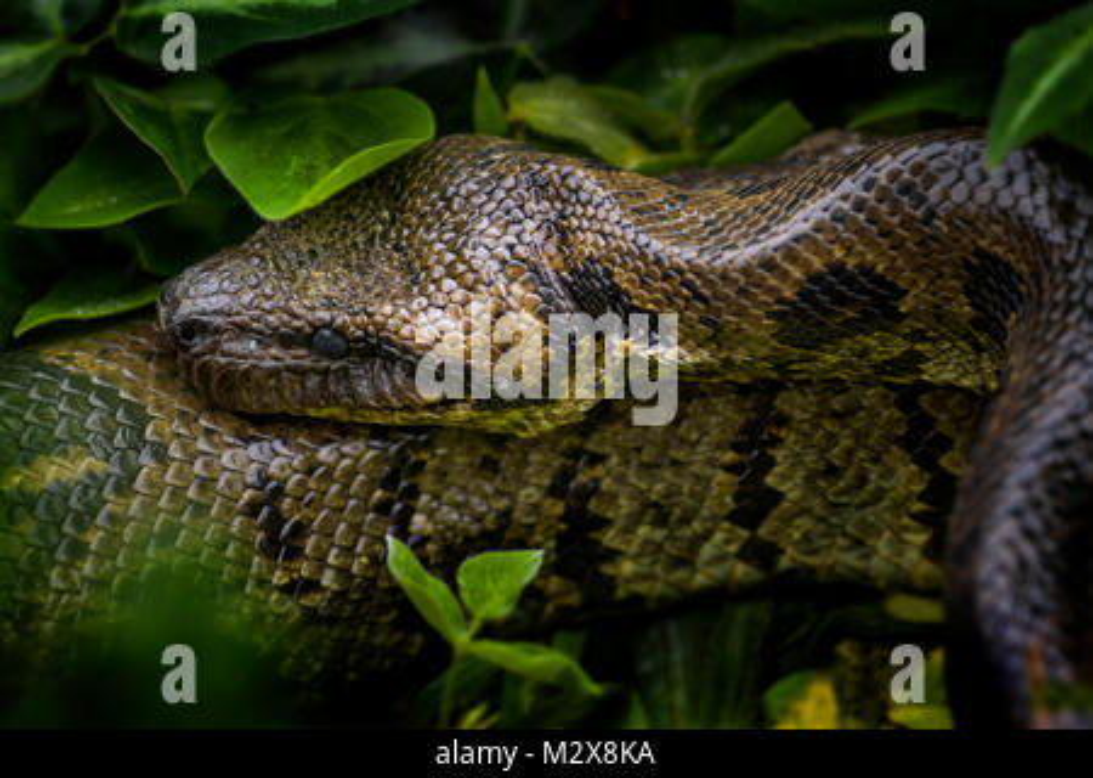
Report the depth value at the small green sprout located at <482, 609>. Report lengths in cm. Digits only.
37.3
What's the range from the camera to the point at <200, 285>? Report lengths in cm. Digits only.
42.7
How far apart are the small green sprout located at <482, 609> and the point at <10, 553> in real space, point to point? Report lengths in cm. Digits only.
12.8
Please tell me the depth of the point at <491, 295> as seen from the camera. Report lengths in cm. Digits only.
40.7
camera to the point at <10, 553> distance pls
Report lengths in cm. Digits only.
39.8
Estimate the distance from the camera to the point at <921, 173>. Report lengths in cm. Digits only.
37.6
